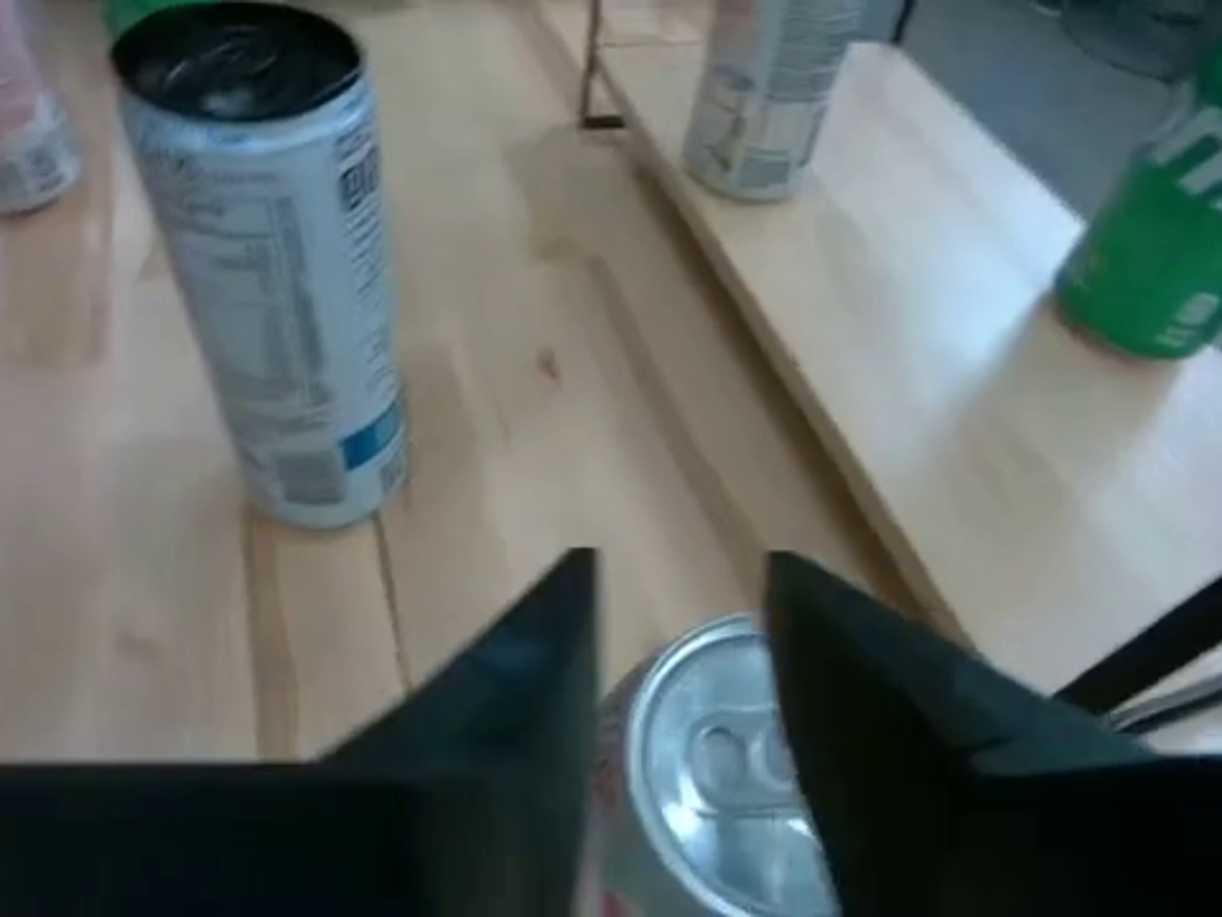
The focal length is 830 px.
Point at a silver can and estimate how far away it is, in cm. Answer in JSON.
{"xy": [248, 100], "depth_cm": 17.9}
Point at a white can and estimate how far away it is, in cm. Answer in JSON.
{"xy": [777, 39], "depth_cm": 31.4}
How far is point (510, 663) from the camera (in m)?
0.07
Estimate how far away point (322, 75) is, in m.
0.19
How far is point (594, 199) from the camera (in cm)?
43.6
